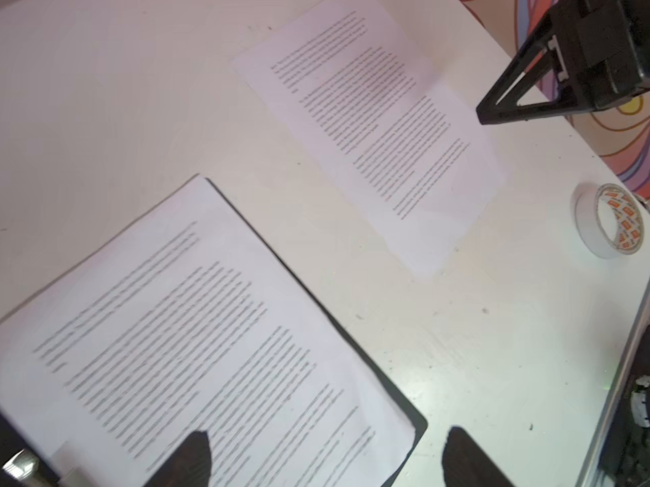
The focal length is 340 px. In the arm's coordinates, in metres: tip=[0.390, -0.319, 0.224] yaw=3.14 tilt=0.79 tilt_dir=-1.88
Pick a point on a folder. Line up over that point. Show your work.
Folder: pixel (201, 354)
Where the gripper would land: (246, 394)
Error right in the image ≈ -0.038 m
Error up in the image ≈ 0.030 m
Image right, in the arm's axes = (cos(yaw), sin(yaw)) = (cos(3.14), sin(3.14)) = (-1.000, 0.002)
Image up, in the arm's axes = (-sin(yaw), cos(yaw)) = (-0.002, -1.000)
Move = error right × image right + error up × image up = -0.038 × (-1.000, 0.002) + 0.030 × (-0.002, -1.000) = (0.038, -0.030) m
Target = tip + move = (0.390, -0.319) + (0.038, -0.030) = (0.428, -0.349) m
Length of the move = √(0.038² + (-0.030)²) = 0.048 m
Already lined up (within 0.02 m)? 0.048 ≥ 0.02, so no
